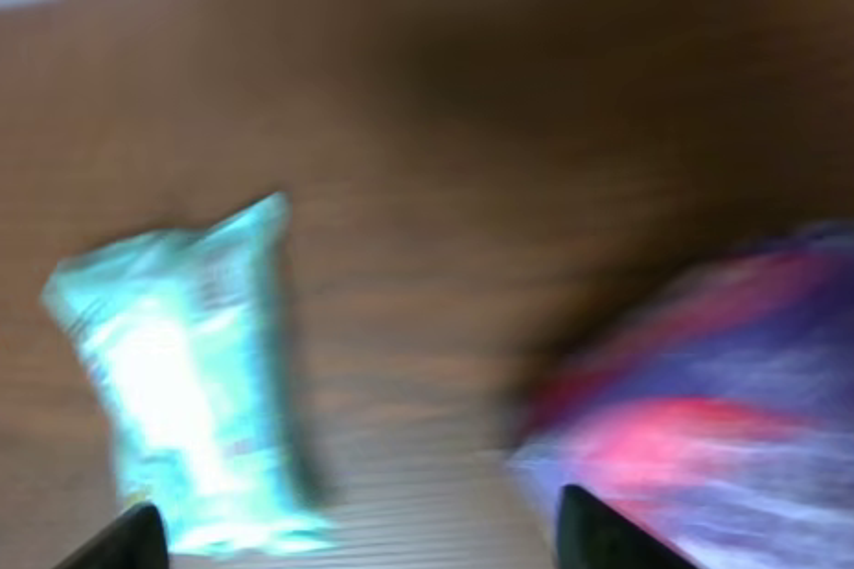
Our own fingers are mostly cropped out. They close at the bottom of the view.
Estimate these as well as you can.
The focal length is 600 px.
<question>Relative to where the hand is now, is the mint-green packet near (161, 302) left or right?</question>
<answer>To grasp the mint-green packet near (161, 302), the jaws have to slide left.</answer>
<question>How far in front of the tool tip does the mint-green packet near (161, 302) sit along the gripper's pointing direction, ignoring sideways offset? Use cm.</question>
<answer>In the pointing direction, the distance still to close between the jaws and the mint-green packet near (161, 302) is 11.7 centimeters.</answer>
